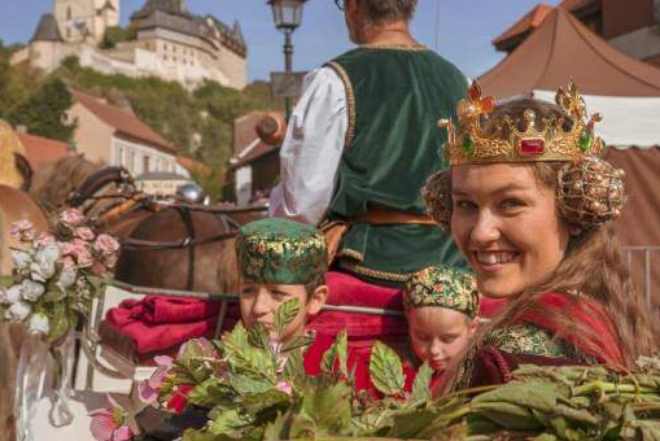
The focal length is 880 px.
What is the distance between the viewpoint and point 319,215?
355 cm

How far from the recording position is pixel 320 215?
355cm

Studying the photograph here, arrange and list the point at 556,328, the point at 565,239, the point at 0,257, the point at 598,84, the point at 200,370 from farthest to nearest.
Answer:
the point at 598,84 → the point at 0,257 → the point at 565,239 → the point at 556,328 → the point at 200,370

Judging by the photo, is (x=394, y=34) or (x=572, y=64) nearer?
(x=394, y=34)

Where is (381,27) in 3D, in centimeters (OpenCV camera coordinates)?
(22, -81, 367)

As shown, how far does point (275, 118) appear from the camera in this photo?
8.67 meters

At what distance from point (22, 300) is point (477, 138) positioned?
2008 mm

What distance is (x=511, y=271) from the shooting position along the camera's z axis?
1967 millimetres

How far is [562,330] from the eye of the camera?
168 centimetres

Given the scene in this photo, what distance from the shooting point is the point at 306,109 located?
11.5ft

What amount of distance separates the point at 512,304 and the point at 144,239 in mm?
3985

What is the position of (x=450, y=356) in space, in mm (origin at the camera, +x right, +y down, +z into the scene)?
(404, 453, 2946)

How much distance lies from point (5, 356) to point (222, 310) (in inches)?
75.0

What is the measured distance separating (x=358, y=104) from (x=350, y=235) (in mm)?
523

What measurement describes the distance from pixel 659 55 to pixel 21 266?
63.5ft

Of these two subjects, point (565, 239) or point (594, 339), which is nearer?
point (594, 339)

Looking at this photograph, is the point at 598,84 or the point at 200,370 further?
the point at 598,84

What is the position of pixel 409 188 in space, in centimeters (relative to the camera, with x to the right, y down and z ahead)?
(32, -13, 350)

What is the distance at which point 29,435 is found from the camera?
304 centimetres

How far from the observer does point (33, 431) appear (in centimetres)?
304

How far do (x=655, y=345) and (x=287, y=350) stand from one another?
3.35ft

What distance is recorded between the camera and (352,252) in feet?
11.4

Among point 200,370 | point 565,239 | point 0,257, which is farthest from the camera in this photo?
point 0,257
